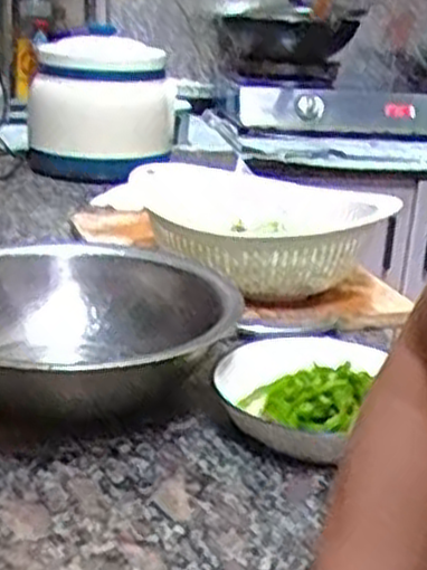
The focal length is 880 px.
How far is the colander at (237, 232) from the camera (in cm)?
91.4
